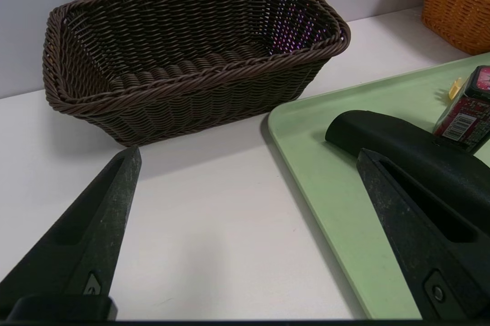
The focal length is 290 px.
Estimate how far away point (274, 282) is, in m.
0.245
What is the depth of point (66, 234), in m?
0.076
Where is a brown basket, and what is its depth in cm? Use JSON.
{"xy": [164, 68], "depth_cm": 42.5}
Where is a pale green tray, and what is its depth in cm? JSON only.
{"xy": [406, 96], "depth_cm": 36.7}
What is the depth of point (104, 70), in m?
0.394
